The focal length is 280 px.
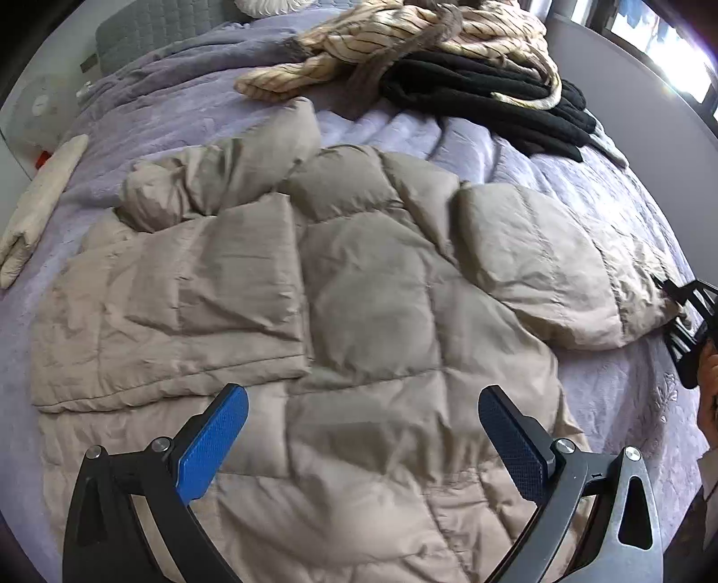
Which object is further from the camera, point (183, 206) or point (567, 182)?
point (567, 182)

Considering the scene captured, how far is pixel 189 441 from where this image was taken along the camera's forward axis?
0.212ft

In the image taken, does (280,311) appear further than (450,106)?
No

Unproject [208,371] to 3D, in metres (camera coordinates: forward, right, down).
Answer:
(0.168, -0.104, 0.044)

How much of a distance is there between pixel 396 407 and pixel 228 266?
0.496ft

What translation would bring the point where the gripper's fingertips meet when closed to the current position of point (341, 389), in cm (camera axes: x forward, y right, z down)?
(4.2, -1.1, 1.7)

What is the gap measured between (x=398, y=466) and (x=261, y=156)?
0.908 feet

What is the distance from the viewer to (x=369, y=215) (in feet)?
0.70

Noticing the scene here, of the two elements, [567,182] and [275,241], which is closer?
[275,241]

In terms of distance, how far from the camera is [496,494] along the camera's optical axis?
13.9 centimetres

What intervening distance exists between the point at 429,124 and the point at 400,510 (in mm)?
427

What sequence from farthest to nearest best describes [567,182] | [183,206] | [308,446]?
[567,182] > [183,206] > [308,446]

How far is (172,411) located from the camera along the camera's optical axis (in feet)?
0.53

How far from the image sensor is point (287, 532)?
0.406 ft

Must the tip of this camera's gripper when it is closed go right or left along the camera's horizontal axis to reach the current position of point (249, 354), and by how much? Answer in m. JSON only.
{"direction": "left", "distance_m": 0.074}

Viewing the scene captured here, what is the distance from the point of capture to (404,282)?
192mm

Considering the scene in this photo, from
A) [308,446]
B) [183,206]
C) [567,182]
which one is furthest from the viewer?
[567,182]

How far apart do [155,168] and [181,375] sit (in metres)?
0.24

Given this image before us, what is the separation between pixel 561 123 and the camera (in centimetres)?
32.5

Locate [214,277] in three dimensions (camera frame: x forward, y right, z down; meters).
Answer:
(0.185, -0.107, -0.022)

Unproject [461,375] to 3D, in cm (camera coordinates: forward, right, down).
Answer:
(17.1, 6.7, 4.4)

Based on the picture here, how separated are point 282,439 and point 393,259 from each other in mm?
144

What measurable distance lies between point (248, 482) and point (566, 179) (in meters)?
0.53

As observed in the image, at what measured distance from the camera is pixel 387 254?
0.653ft

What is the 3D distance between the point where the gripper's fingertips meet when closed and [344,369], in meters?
0.05

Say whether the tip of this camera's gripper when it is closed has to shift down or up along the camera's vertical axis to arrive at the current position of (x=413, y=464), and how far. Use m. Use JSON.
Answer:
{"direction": "down", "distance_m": 0.061}

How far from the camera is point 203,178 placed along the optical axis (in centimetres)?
22.5
